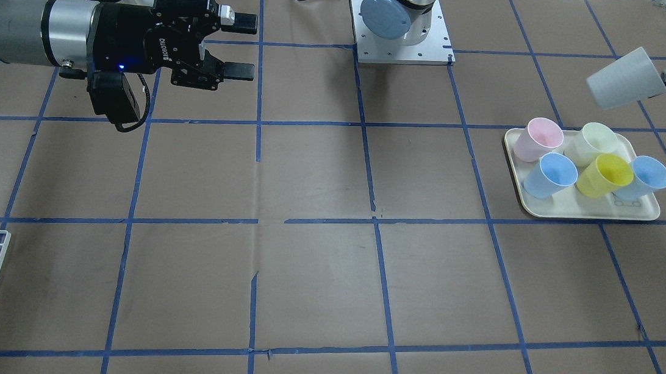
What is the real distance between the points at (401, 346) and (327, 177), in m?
0.349
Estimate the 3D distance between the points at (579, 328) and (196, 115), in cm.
87.2
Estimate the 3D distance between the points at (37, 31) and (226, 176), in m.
0.504
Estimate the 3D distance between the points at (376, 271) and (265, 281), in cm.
21.2
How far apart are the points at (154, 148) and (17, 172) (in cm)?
27.8
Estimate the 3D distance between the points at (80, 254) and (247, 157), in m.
0.374
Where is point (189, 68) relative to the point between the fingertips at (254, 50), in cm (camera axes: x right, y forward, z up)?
-7.8, 0.8, -2.0
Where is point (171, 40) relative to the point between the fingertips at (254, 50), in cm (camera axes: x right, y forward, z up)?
-8.8, -3.1, 0.3
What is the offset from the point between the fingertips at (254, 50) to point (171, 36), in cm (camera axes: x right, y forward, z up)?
-8.6, -3.9, 0.5
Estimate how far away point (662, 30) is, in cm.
118.4
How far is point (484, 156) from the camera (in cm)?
94.9
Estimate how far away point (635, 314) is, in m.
0.797
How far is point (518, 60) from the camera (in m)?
1.099
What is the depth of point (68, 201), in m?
0.856
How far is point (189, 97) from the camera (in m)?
0.995
